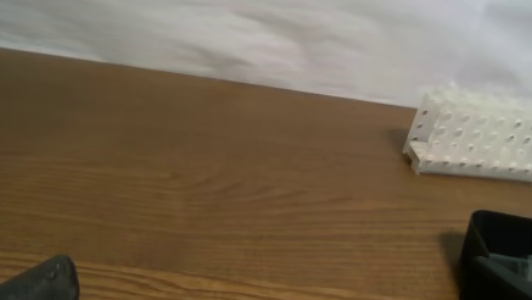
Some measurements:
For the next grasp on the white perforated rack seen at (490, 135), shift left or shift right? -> right
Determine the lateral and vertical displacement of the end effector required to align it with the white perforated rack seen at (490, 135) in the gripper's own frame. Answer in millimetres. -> right: 238 / down: 132
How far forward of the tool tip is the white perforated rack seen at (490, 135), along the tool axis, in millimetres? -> 355
